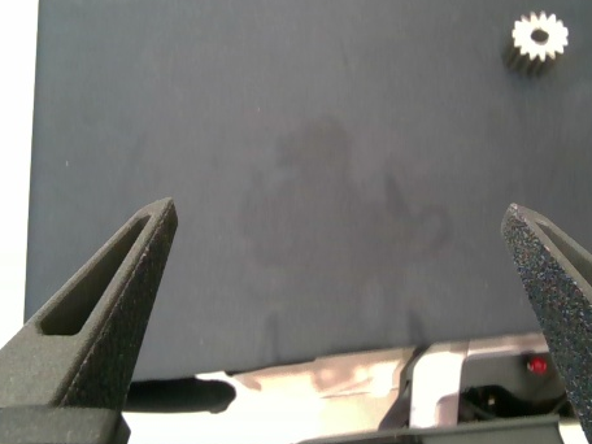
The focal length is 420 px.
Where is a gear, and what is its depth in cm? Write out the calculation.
Location: (540, 31)
Opposite edges: (512, 37), (562, 50)
Size in the image = √((562 - 512)² + (50 - 37)²) = 52 px
Actual size ≈ 4.0 cm
Distance from the camera = focal length × actual size / size in the image = 420 × 4.0 / 52 = 32.3 cm
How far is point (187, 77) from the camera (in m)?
0.381
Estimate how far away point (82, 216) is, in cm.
35.8
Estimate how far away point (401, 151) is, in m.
0.350
